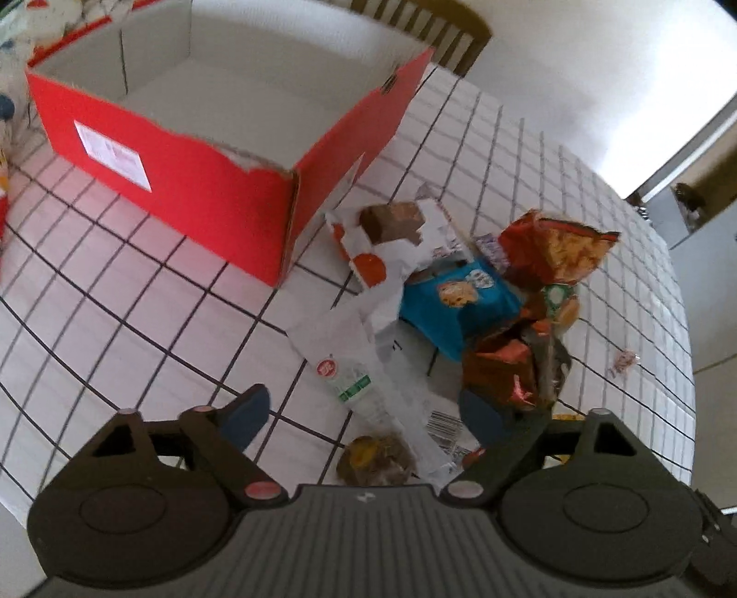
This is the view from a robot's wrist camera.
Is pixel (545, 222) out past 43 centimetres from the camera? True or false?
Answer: False
